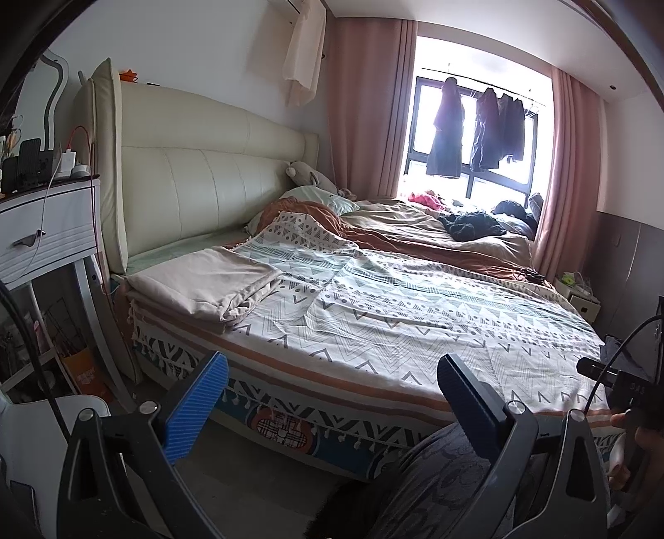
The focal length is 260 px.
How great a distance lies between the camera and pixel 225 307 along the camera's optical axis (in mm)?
451

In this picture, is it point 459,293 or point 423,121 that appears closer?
point 459,293

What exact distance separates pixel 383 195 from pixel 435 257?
822mm

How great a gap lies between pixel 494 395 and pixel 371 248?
1119mm

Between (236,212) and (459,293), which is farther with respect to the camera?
(236,212)

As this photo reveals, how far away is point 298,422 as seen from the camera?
0.440 metres

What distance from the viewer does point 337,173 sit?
1.842 meters

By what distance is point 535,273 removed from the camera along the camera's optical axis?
3.539ft

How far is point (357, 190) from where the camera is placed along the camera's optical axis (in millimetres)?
1843

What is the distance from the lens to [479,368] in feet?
1.476

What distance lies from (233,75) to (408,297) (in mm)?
1415

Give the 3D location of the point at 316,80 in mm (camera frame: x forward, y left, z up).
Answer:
(1386, 99, 1412)

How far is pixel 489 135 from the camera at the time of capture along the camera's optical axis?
5.306ft

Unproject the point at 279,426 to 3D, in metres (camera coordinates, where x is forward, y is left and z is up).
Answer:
(0.468, 0.107, -0.303)

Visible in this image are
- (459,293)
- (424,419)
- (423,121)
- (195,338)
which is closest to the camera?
(424,419)

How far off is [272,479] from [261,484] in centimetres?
3.7

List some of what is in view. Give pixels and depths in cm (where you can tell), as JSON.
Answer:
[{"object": "brown duvet", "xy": [416, 251], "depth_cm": 117.4}, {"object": "white bedside cabinet", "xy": [45, 232]}, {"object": "folded beige garment", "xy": [206, 285], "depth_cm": 54.7}]

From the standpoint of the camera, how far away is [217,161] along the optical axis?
0.952 meters
